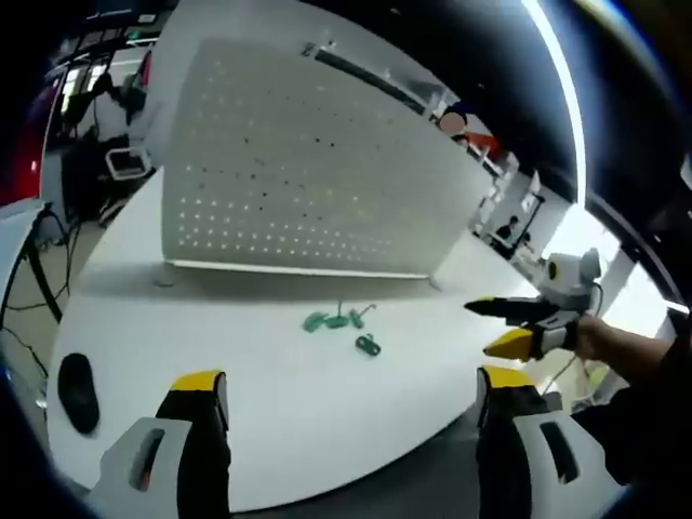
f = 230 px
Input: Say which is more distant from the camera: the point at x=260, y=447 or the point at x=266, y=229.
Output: The point at x=266, y=229.
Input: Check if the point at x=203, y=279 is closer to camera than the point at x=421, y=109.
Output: Yes.
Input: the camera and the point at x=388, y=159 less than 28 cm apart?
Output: No.
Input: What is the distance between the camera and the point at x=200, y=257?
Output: 34 cm.
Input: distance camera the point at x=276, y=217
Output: 36 cm.
